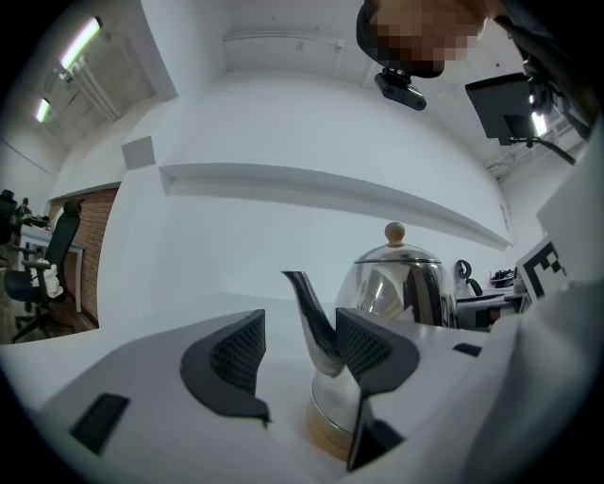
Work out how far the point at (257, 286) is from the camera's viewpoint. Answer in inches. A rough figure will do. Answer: about 30 inches
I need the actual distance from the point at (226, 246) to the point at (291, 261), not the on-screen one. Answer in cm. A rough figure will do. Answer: about 39 centimetres
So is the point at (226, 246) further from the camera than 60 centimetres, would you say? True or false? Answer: true
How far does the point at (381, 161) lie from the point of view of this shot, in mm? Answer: about 836 millimetres
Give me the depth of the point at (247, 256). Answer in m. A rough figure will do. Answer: about 0.77 metres
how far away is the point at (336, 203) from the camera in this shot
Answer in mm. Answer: about 889 millimetres
